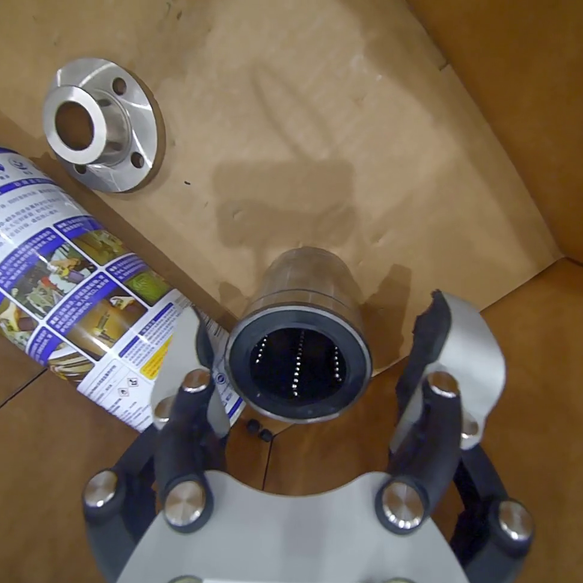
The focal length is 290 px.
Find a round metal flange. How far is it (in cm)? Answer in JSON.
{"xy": [112, 155], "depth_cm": 12.5}
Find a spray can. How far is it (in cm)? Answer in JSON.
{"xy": [16, 247], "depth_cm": 10.3}
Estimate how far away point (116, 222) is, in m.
0.15
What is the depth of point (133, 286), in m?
0.12
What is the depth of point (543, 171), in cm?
10.5
